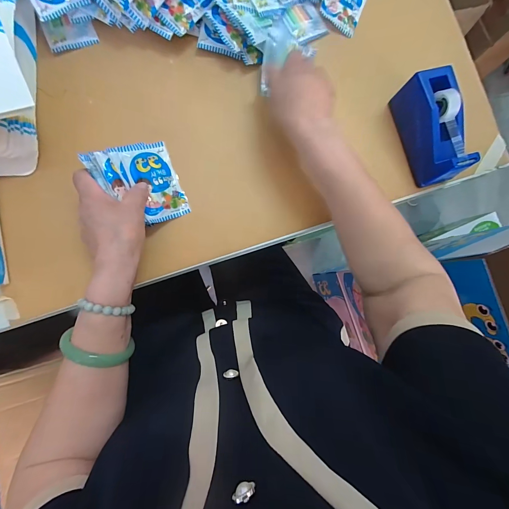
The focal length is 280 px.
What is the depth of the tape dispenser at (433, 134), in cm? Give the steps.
Opposite edges: (416, 73), (451, 179)
True span ≈ 16.6 cm
Span in the image = √((451 - 416)² + (179 - 73)²) = 112 px
Depth = focal length · true span / span in the image = 280 · 16.6 / 112 = 41.5 cm
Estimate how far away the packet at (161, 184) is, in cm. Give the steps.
Opposite edges: (135, 144), (167, 221)
True span ≈ 11.3 cm
Span in the image = √((167 - 135)² + (221 - 144)²) = 83 px
Depth = focal length · true span / span in the image = 280 · 11.3 / 83 = 38.1 cm
